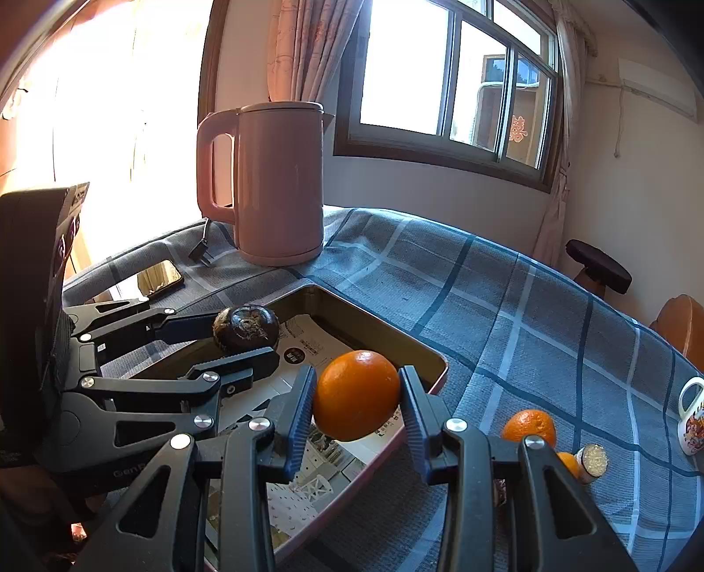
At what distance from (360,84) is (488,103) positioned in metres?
0.927

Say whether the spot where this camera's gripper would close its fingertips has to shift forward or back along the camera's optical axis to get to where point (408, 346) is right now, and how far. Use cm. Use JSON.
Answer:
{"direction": "forward", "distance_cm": 7.9}

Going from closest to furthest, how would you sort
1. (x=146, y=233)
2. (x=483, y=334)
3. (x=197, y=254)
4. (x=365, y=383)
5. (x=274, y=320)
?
1. (x=365, y=383)
2. (x=274, y=320)
3. (x=483, y=334)
4. (x=197, y=254)
5. (x=146, y=233)

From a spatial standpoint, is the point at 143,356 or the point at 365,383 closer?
the point at 365,383

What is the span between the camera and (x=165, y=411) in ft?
0.287

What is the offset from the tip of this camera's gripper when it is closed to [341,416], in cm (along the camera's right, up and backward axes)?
(-0.6, -0.7, 3.2)

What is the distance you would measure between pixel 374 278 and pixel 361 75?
3.447 feet

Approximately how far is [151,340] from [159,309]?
0.022 metres

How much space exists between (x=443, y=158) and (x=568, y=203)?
148.3 centimetres

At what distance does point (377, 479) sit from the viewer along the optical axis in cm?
15.3

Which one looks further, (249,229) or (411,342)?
(249,229)

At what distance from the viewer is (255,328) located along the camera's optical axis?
0.495 ft

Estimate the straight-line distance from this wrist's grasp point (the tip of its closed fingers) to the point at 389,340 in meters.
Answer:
0.096

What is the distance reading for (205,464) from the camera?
60mm

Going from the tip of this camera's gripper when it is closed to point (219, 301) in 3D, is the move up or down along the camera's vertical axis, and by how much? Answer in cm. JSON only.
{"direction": "up", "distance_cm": 3.9}

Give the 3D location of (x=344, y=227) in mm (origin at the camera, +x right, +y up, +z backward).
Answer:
(-17, 128, -444)

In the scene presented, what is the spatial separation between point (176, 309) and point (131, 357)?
8.2cm

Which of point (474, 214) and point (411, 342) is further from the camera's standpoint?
point (474, 214)

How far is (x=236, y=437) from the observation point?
0.226 feet

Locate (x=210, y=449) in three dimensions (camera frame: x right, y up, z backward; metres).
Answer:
(-0.045, -0.045, -0.066)

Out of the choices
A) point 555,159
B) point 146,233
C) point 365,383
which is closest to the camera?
point 365,383

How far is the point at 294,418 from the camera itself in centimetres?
8.3

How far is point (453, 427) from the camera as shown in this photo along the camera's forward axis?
7.4 cm

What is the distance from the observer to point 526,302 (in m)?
0.308

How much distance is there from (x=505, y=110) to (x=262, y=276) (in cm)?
184.3

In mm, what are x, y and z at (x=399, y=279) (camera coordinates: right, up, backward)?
(59, 32, -356)

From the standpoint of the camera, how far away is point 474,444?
0.214 feet
